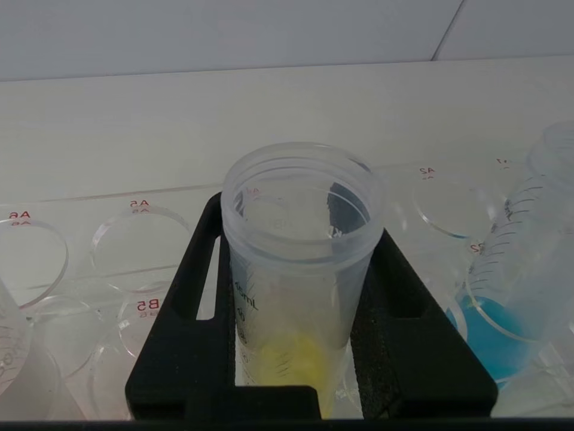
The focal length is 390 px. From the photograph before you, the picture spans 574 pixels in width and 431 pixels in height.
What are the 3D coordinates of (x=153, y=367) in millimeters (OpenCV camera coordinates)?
(-24, 28, 68)

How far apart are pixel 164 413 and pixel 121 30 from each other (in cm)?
31.1

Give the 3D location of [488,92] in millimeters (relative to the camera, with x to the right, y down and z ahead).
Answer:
(183, -113, 369)

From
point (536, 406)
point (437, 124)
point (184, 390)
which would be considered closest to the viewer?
point (184, 390)

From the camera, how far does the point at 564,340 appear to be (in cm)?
21.1

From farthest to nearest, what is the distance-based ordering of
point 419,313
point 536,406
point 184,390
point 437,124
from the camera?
point 437,124 > point 536,406 > point 419,313 > point 184,390

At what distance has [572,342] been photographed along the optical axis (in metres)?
0.21

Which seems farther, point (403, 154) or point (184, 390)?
point (403, 154)

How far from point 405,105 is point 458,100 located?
5.3 cm

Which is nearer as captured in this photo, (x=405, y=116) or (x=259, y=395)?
(x=259, y=395)

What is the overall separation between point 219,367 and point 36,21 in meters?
0.32

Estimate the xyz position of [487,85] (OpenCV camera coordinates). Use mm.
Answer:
(186, -121, 374)

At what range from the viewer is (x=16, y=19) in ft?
0.86

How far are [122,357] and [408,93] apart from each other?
0.31 metres

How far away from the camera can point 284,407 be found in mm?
64

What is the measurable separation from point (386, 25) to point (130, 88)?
9.18 inches

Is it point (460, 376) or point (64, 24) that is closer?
point (460, 376)

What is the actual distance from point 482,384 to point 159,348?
0.190 feet

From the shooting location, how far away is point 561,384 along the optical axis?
0.643 feet

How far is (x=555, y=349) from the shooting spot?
8.18 inches

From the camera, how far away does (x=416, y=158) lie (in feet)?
0.98

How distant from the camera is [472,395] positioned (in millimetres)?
67

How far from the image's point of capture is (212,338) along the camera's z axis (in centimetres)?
7.5
